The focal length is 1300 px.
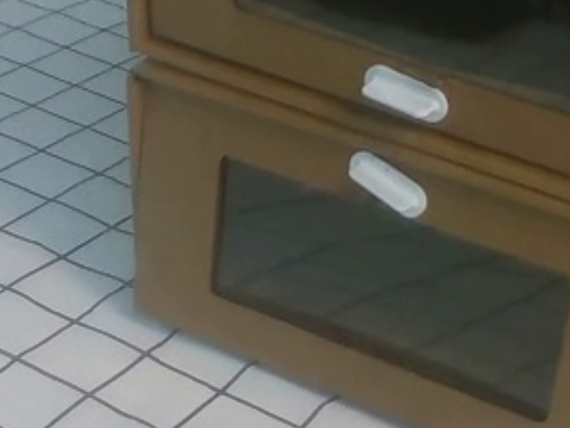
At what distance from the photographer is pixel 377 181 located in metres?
0.56

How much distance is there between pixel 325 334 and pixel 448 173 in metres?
0.12

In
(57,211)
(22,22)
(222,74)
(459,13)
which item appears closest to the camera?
(459,13)

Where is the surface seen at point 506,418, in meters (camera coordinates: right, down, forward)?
(0.100, 0.093, 0.579)

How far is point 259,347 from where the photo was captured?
2.134 feet

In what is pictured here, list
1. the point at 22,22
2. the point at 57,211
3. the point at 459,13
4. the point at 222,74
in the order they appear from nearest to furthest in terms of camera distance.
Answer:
the point at 459,13 < the point at 222,74 < the point at 57,211 < the point at 22,22

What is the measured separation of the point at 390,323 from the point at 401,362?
0.02m

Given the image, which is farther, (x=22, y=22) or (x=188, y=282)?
(x=22, y=22)

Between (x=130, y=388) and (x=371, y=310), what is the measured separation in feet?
0.42

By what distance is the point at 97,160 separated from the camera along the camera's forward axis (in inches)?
33.23

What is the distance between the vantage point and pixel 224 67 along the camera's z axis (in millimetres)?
595

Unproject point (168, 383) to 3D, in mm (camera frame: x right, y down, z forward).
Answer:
(-57, 84, 647)

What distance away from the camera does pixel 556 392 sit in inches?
21.94

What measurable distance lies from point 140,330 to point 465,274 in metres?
0.20

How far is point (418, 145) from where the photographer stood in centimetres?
54.8

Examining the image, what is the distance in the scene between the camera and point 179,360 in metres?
0.66

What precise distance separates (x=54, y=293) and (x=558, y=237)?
11.94 inches

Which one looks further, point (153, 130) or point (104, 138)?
point (104, 138)

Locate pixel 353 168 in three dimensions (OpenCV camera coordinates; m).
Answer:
(0.030, -0.020, 0.568)

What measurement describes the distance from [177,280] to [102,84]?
31.0cm

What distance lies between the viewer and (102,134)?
87.3 cm

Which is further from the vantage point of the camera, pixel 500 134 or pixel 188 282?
pixel 188 282

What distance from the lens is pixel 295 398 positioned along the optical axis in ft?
2.09
